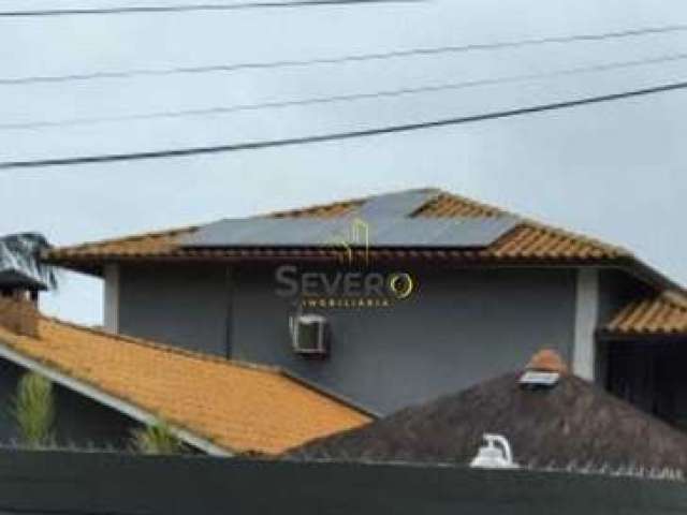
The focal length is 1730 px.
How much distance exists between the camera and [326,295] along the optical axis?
23.3 meters

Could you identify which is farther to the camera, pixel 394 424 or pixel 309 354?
pixel 309 354

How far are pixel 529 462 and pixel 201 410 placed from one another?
21.4ft

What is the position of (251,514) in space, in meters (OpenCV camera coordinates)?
(-0.37, 1.03, 6.91)

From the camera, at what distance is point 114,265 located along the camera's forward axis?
24.2m

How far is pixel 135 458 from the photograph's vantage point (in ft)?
23.3

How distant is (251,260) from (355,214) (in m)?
2.61

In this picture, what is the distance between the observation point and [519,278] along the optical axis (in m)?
22.4

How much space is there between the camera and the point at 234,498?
22.8 ft

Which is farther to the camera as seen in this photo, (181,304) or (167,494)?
(181,304)

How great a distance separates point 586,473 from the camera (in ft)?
23.3

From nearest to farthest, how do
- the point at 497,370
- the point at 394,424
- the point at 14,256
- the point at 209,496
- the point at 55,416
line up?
the point at 209,496 → the point at 394,424 → the point at 55,416 → the point at 497,370 → the point at 14,256

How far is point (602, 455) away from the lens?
11.4 m

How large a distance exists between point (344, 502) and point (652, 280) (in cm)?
1712

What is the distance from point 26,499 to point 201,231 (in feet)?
57.2

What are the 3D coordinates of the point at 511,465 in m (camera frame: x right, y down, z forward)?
(0.80, 0.99, 8.23)

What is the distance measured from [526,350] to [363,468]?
15.8m

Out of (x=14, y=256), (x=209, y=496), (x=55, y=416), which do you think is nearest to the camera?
(x=209, y=496)

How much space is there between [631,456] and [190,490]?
527cm

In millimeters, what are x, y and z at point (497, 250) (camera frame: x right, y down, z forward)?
(1979, -90, 22219)

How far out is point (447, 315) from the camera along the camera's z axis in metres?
22.8

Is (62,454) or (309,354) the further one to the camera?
(309,354)

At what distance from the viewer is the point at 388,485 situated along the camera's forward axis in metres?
6.79
